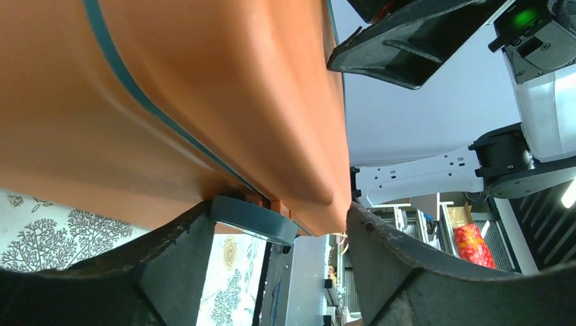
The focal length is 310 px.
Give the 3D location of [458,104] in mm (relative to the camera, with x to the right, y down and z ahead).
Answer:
(428, -147, 785)

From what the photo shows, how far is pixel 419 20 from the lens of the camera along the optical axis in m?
0.172

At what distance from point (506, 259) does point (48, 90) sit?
15.438 ft

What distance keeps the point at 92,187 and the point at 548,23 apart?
340 mm

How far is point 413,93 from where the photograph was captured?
30.92 inches

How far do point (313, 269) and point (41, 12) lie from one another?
834 millimetres

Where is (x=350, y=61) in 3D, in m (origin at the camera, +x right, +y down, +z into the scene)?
(0.036, -0.059, 0.184)

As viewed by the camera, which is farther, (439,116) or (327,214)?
(439,116)

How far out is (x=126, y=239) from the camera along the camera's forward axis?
21.9cm

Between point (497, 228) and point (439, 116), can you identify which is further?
point (497, 228)

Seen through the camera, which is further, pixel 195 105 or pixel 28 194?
pixel 28 194

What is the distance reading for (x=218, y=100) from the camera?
0.065 m

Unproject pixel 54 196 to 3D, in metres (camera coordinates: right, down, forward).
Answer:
(-0.118, 0.017, 0.153)

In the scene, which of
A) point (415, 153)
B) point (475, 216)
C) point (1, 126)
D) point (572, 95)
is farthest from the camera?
point (475, 216)

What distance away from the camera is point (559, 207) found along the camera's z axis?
3.361 meters

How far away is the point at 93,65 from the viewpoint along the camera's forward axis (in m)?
0.064

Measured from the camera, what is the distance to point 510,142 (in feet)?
1.516

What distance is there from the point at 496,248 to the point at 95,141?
472.1 cm

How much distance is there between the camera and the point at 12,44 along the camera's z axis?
0.226ft

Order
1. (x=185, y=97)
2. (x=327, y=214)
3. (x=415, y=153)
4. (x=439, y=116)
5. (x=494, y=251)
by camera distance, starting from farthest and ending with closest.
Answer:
(x=494, y=251)
(x=415, y=153)
(x=439, y=116)
(x=327, y=214)
(x=185, y=97)

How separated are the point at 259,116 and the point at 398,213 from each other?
14.784 ft

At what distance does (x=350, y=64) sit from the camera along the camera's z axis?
186 mm

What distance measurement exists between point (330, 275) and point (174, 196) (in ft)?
3.375
